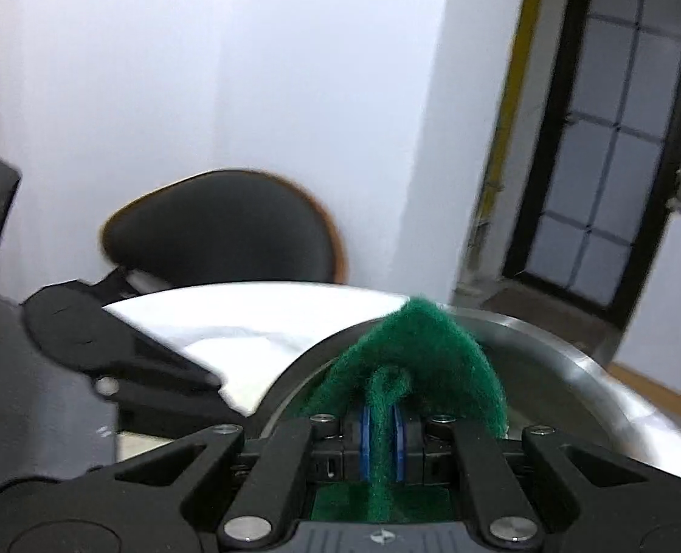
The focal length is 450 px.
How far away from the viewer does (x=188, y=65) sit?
0.716 m

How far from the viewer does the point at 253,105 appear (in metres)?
0.724

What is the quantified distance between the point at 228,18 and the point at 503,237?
1794 mm

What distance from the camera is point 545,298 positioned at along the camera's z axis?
2.160 meters

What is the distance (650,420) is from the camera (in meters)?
0.275

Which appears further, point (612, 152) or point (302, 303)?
point (612, 152)

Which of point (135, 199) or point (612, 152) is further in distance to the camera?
point (612, 152)

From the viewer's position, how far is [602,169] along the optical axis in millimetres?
1808

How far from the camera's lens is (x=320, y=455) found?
84 mm

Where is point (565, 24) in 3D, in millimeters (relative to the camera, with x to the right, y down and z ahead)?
(1020, -1205, 1688)

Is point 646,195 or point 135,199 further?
point 646,195

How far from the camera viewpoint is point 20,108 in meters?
0.534

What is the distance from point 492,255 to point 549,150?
61.2 centimetres

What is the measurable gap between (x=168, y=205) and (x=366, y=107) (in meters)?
0.353

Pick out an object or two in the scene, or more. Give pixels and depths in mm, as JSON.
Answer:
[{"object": "black chair", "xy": [224, 228], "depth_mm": 655}]

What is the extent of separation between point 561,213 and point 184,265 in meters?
1.885

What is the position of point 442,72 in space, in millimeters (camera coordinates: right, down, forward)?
(130, -271, 543)

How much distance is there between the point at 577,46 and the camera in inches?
66.61
